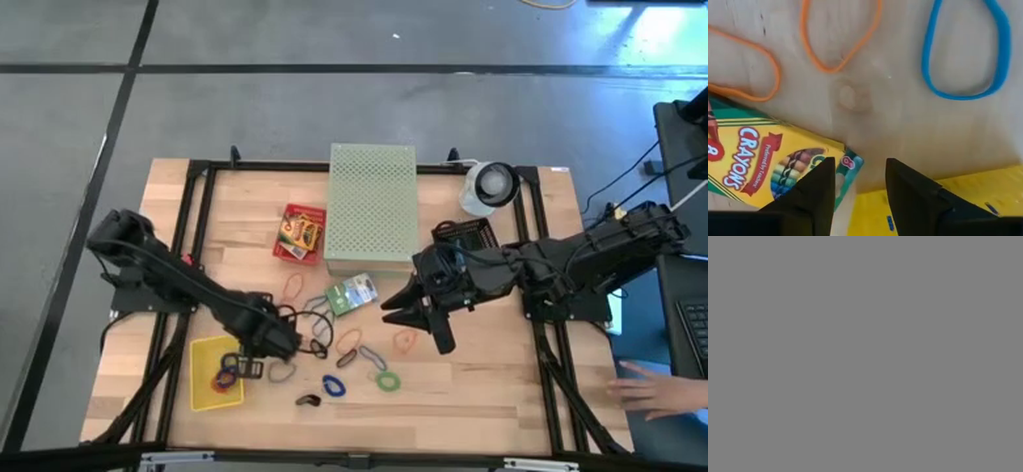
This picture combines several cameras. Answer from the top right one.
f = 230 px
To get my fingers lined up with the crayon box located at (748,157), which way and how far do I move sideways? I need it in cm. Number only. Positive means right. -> -6.8
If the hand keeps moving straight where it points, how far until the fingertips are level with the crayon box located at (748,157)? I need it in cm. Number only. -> 3.3
